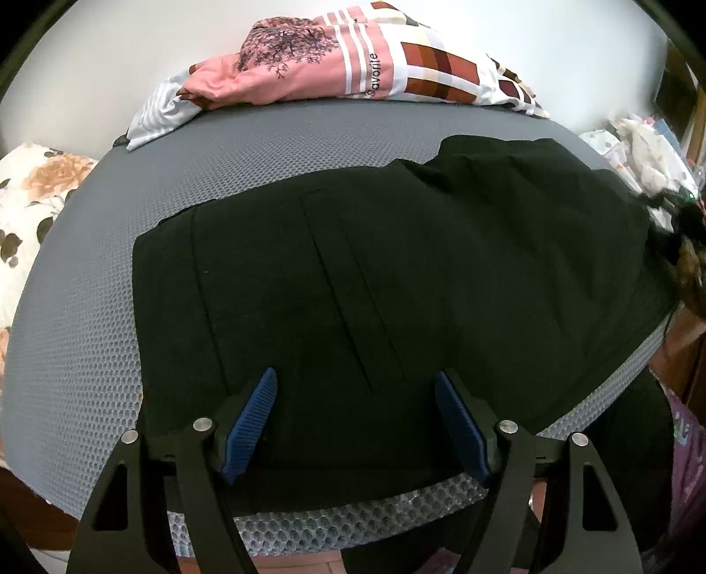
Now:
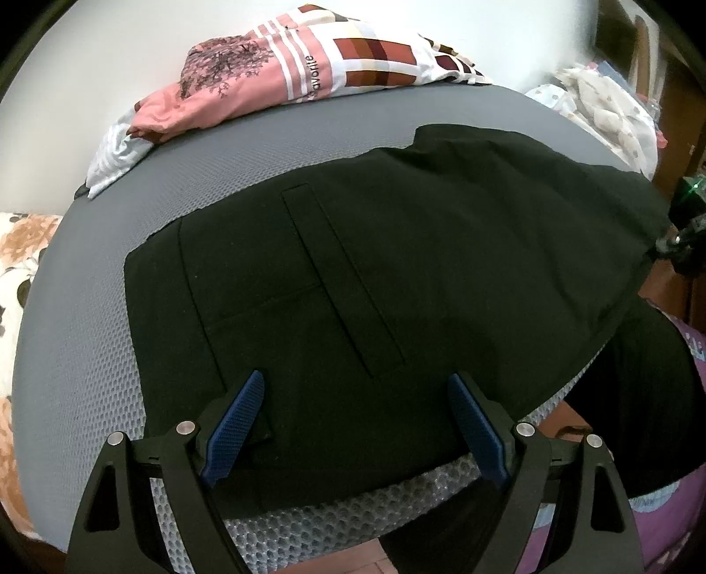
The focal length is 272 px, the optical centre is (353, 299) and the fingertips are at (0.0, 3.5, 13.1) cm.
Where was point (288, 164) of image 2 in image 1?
[327, 160]
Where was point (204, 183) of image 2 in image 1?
[241, 165]
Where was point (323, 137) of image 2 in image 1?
[369, 139]
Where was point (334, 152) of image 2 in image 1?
[376, 157]
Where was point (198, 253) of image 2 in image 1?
[211, 248]
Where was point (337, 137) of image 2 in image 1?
[383, 141]
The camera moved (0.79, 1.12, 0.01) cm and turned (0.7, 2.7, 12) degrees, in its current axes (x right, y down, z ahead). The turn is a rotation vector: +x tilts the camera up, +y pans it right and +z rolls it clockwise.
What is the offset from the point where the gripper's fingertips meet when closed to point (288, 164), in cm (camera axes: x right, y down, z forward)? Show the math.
Match in image 1: (327, 160)
Lens distortion: too large to triangulate
Depth ~ 23.8 cm
Right of the camera ~ -6.4 cm
Down from the camera ~ -13.3 cm
From the fingertips = (right, down, depth) - fingertips = (-6.4, -13.3, 23.8) - (0.0, 3.5, 13.1) = (-6.4, -16.8, 10.7) cm
Would the fingertips close on that exact spot? no
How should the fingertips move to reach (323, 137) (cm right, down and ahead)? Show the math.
Match in image 1: (369, 139)
Lens distortion: too large to triangulate
Depth ~ 27.1 cm
Right of the camera ~ -3.5 cm
Down from the camera ~ -18.5 cm
From the fingertips = (right, down, depth) - fingertips = (-3.5, -18.5, 27.1) - (0.0, 3.5, 13.1) = (-3.5, -22.0, 14.0) cm
Would the fingertips close on that exact spot? no
